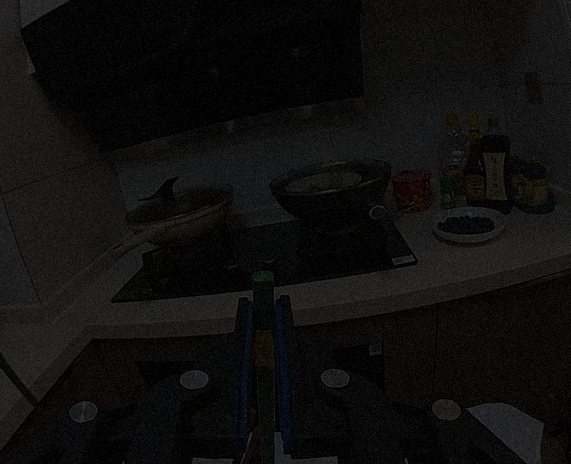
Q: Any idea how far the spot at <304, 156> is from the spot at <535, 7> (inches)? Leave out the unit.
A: 35.2
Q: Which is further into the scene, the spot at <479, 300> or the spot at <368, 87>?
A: spot at <368, 87>
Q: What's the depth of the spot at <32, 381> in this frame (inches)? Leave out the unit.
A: 21.0
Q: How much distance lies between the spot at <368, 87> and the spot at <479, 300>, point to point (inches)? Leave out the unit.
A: 29.5
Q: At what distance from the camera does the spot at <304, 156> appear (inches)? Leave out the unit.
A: 46.0
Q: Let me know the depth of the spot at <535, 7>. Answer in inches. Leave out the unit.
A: 26.2
